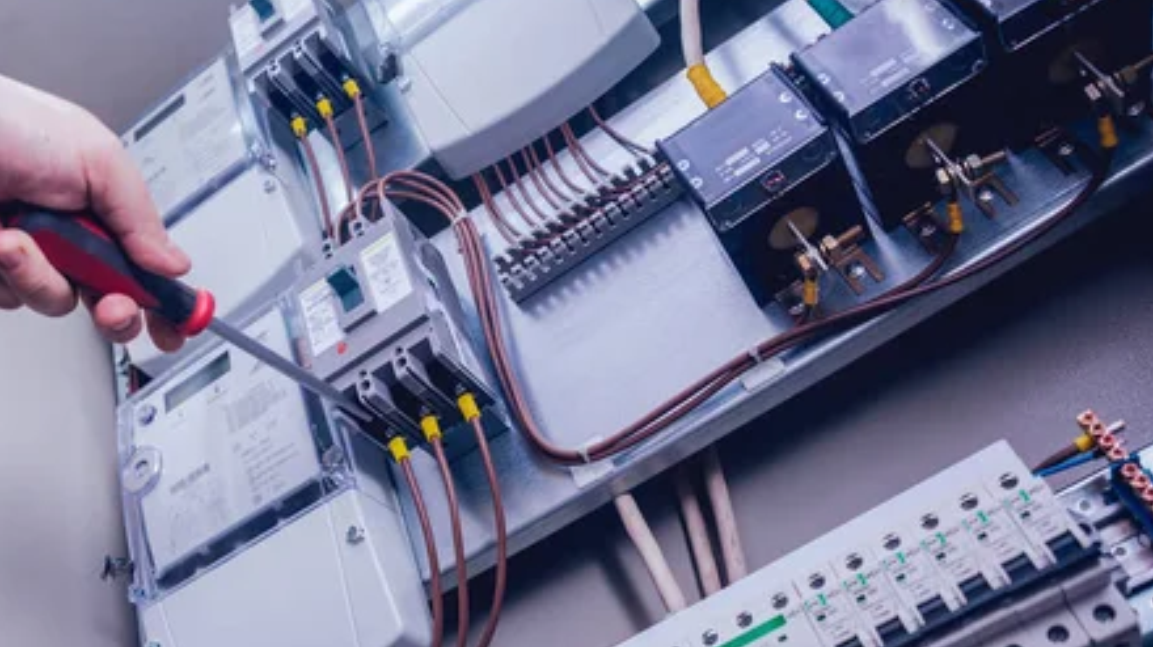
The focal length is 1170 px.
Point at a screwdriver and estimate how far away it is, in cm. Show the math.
Pixel: (155, 292)
Edges: (17, 216), (373, 417)
Size in pixels = sqrt((373 - 17)**2 + (417 - 216)**2) = 409 px
Actual size ~ 19.5 cm
Depth = focal length * actual size / size in pixels = 1170 * 19.5 / 409 = 55.8 cm
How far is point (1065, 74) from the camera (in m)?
0.555
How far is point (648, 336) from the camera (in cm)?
67.1
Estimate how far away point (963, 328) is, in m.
0.615
